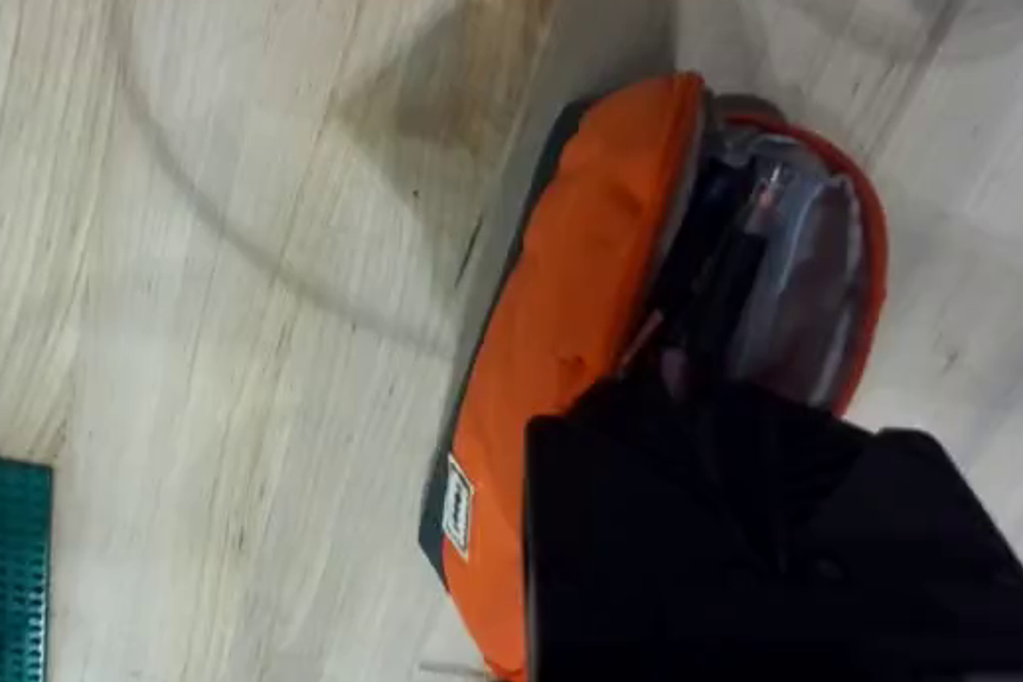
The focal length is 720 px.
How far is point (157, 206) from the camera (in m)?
0.272
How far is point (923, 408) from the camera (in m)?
0.317
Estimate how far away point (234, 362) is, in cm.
29.7
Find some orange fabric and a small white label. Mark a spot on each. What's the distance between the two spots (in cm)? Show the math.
Orange fabric: at (569, 297), depth ≈ 21.9 cm
Small white label: at (457, 514), depth ≈ 27.6 cm
Offset across the image ≈ 8.9 cm
Depth offset = 27.6 − 21.9 = 5.7 cm
Distance = √(offset across the image² + depth offset²) = √(8.9² + 5.7²) = 10.6 cm
